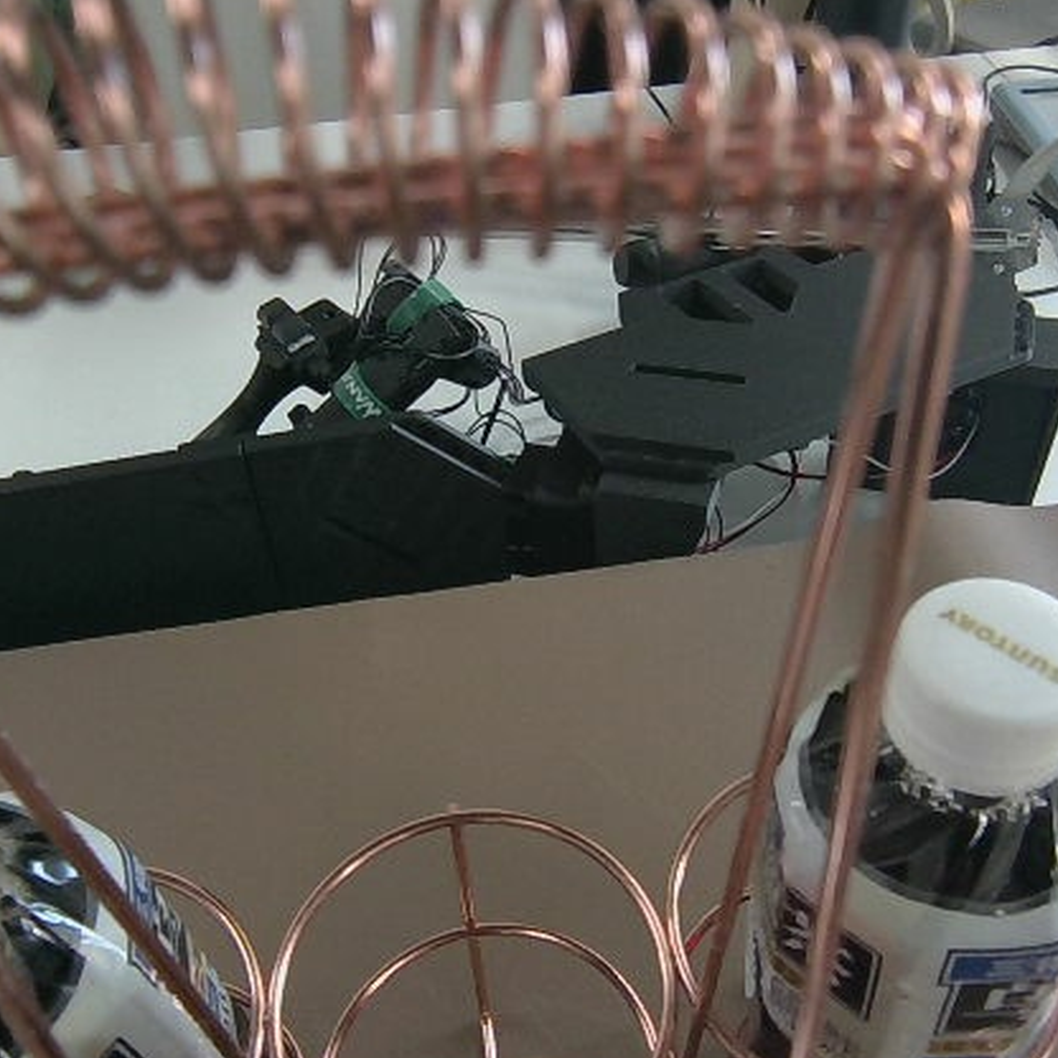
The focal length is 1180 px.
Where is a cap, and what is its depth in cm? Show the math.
Location: (995, 665)
Edges: (967, 792), (1017, 582)
Apparent span = sqrt((1017 - 967)**2 + (792 - 582)**2) = 216 px
Real span ~ 3.4 cm
Distance = focal length * real span / apparent span = 1180 * 3.4 / 216 = 18.6 cm
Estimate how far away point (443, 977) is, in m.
0.371
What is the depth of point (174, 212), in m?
0.077
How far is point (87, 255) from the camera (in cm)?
7.7
